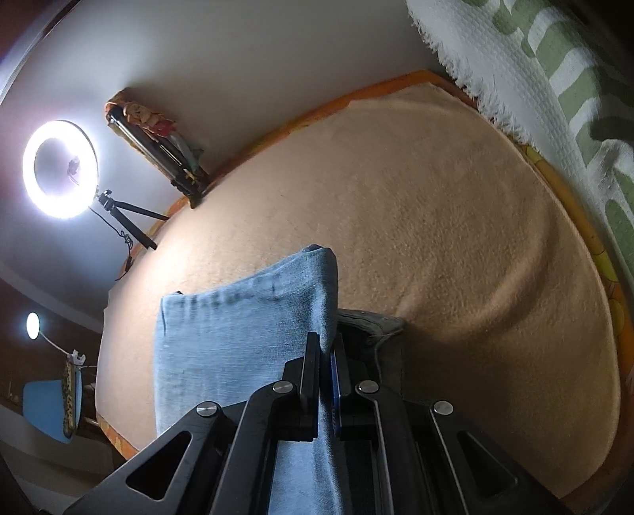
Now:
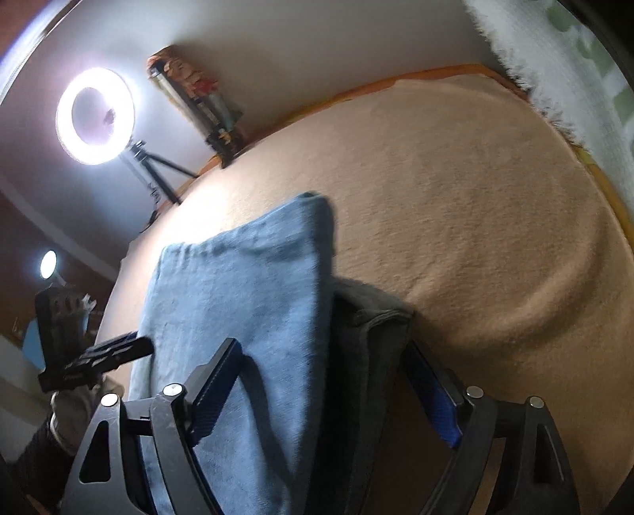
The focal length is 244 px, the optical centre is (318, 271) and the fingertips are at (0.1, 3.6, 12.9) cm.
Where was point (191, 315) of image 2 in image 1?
[211, 360]
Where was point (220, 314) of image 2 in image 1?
[245, 356]
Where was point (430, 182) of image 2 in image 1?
[398, 207]
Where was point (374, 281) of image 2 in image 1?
[367, 305]
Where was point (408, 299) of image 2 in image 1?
[398, 313]
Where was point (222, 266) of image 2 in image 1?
[239, 314]
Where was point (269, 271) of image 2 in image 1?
[292, 314]
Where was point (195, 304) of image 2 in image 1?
[214, 350]
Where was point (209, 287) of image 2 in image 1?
[226, 333]
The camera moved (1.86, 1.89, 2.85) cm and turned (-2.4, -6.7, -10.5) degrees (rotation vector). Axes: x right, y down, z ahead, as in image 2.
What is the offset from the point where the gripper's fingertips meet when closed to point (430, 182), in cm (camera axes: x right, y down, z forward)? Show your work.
Same point in image 1: (398, 207)
Lens distortion: too large to triangulate
Depth ≈ 16.0 cm
Right of the camera ≈ 8.4 cm
Down from the camera ≈ -6.6 cm
Offset = (right, down, depth) - fingertips = (8.4, -6.6, 16.0) - (0.1, 3.6, 12.9) = (8.3, -10.2, 3.1) cm
Between the fingers? no
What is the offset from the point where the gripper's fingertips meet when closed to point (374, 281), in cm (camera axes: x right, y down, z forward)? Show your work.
Same point in image 1: (367, 305)
Lens distortion: small
Without the rotation = (367, 305) rotated by (2.4, 6.7, 10.5) degrees = (391, 307)
Parallax in y = 307 - 281 = 26 px
Pixels from centre = 307 - 271 = 36 px
Depth = (focal length · move down - pixels from centre · move ahead) / parallax = (244 · 1.89 - 36 · 2.85) / 26 = (461.16 - 102.6) / 26 = 358.56 / 26 = 13.8 cm
Right of the camera = (x - centre x) · depth / focal length = (374 - 318) · 13.8 / 244 = 3.2 cm
Down from the camera = (y - centre y) · depth / focal length = (281 - 271) · 13.8 / 244 = 0.6 cm
Offset = (right, down, depth) - fingertips = (3.2, 0.6, 13.8) - (0.1, 3.6, 12.9) = (3.1, -3.0, 0.9) cm
Between the fingers? no
